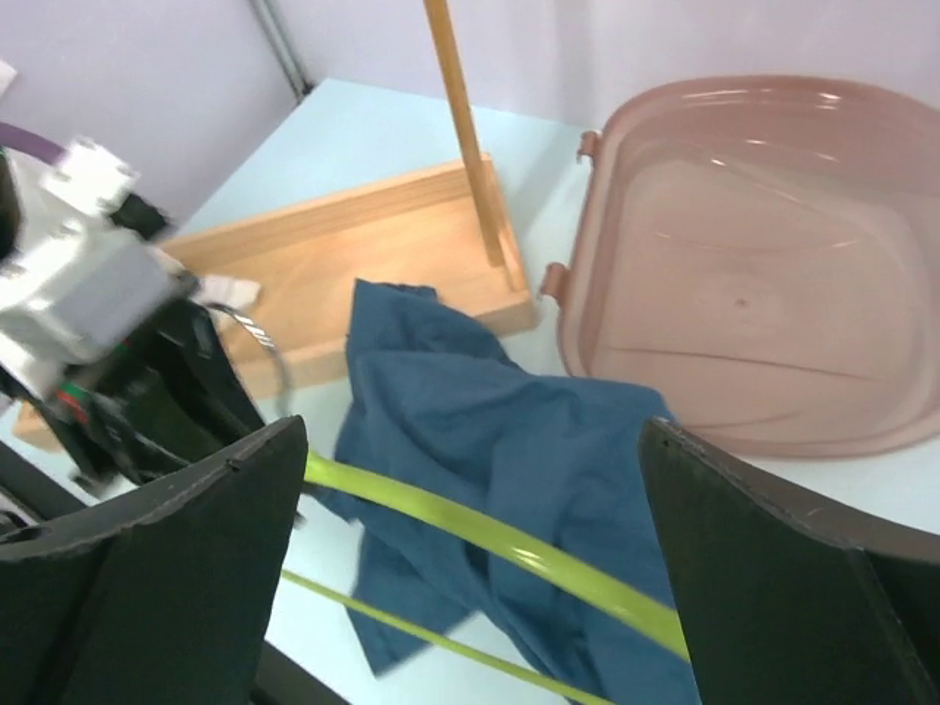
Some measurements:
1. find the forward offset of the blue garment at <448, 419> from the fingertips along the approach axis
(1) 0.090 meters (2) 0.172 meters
2
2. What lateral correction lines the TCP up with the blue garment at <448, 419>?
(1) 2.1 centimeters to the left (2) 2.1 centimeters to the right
1
